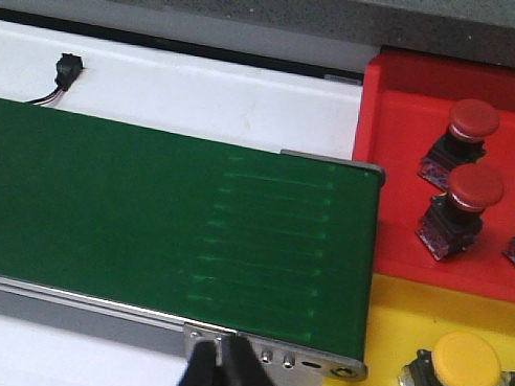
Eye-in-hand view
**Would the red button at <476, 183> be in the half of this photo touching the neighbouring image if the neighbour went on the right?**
yes

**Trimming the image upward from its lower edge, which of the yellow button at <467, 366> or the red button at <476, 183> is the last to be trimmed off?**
the red button

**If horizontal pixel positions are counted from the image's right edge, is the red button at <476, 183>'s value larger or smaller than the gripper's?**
smaller

